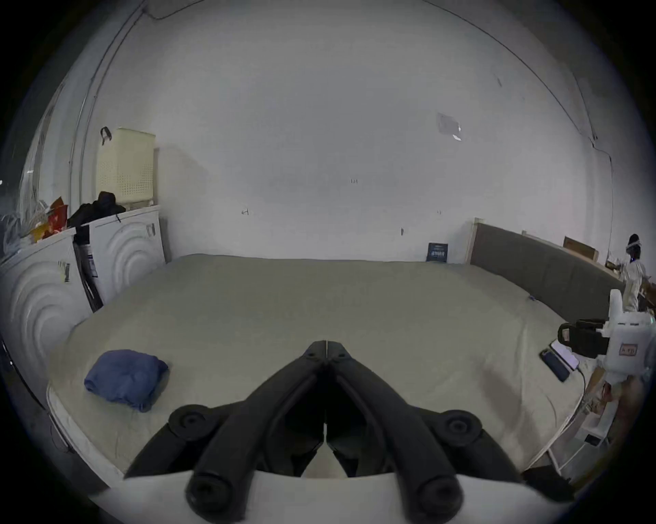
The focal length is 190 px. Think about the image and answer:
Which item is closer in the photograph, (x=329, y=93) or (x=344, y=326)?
(x=344, y=326)

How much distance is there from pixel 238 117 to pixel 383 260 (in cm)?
130.5

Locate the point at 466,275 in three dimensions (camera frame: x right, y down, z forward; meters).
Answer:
(0.816, 0.075, 0.961)

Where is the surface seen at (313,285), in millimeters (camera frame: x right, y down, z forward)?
(-63, 95, 796)

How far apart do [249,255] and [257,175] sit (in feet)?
1.615

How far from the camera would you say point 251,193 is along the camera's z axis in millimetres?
1042

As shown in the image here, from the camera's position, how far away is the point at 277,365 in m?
0.383

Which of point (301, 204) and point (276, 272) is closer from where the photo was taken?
point (276, 272)

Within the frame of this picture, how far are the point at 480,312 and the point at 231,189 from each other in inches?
55.25

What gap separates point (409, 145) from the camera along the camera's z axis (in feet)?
3.294

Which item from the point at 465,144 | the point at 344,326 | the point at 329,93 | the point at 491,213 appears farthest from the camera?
the point at 491,213

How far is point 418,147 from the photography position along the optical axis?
100.8 centimetres

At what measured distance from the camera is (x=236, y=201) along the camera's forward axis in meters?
1.049

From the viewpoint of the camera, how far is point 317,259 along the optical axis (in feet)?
3.726

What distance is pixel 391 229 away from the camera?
1172 millimetres

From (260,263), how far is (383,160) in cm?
94.2

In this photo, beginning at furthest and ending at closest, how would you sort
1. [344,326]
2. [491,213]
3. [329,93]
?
[491,213]
[329,93]
[344,326]

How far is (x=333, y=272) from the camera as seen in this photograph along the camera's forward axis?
0.942 meters

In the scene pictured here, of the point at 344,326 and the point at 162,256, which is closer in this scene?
the point at 344,326

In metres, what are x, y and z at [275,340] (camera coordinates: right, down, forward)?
(-0.135, 0.200, 0.463)

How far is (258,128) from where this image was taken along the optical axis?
3.002ft

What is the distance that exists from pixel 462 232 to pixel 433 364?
1205 millimetres

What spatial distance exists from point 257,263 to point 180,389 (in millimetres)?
805
